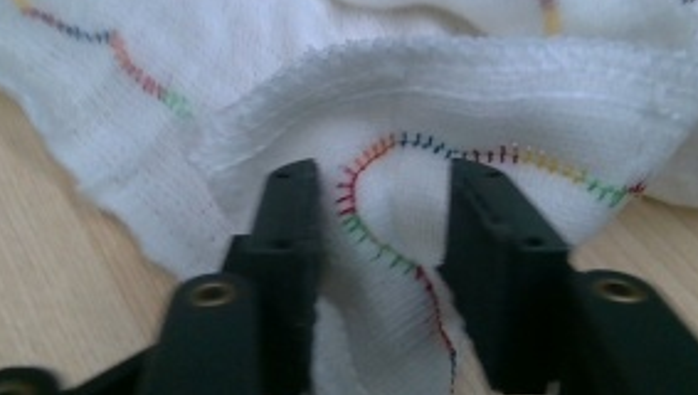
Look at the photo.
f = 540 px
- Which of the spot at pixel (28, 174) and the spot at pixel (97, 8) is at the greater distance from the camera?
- the spot at pixel (97, 8)
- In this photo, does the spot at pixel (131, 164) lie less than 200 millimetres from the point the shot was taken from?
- yes
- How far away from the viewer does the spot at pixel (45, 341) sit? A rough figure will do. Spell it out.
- one hundred twelve millimetres
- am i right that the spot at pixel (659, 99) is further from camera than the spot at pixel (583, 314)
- yes
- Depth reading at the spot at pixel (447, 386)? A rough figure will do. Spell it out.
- one hundred millimetres
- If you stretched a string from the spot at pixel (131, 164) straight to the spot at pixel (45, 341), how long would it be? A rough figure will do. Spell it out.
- forty-four millimetres
